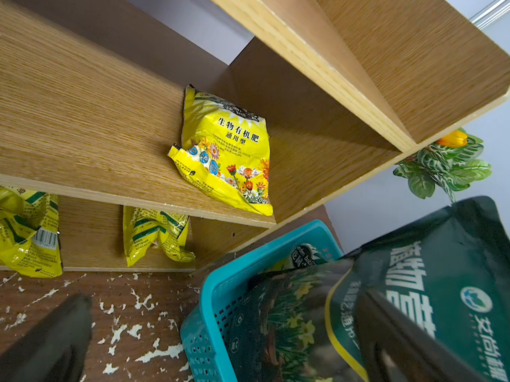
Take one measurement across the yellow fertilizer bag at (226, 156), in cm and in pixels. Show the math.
Real size: about 9.4 cm
Opposite edges: (210, 196), (245, 110)
Size in pixels = sqrt((245 - 210)^2 + (196 - 110)^2) = 93 px
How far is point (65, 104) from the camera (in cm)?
20.9
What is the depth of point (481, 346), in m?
0.184
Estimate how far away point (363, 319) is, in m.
0.090
